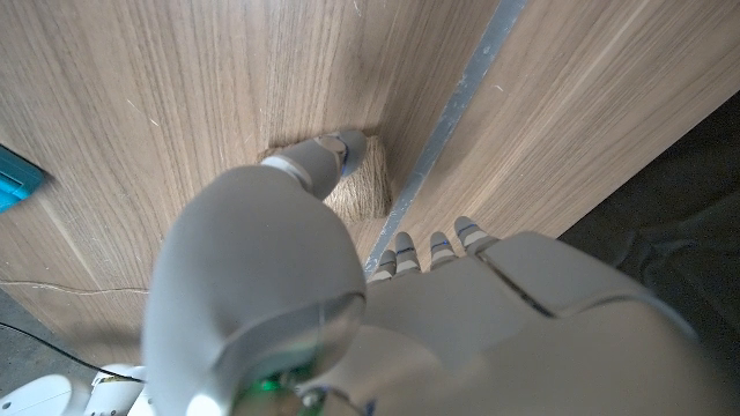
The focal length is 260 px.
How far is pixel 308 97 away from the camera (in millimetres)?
213

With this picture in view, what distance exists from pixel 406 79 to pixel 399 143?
5.7 centimetres

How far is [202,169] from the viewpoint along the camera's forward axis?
0.25m

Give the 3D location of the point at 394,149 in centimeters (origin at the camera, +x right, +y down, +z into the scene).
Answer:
(3.1, -6.0, 25.7)

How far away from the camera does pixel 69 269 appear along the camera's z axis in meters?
0.33

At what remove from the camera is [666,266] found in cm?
27.2

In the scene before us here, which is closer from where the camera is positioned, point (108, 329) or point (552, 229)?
point (552, 229)

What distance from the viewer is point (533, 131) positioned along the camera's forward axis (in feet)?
0.85

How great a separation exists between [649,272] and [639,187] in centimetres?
9.3

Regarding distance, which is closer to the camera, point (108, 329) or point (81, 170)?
point (81, 170)

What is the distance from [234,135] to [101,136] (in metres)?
0.11

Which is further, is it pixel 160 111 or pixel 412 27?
pixel 160 111

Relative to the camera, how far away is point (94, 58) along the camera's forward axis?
179mm

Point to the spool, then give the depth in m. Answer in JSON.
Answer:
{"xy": [368, 186], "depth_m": 0.203}

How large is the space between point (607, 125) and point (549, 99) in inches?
3.23

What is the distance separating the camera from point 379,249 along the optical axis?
36.8 cm

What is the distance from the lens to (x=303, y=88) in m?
0.21

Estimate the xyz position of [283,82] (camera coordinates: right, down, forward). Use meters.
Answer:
(-0.063, -0.096, 0.203)
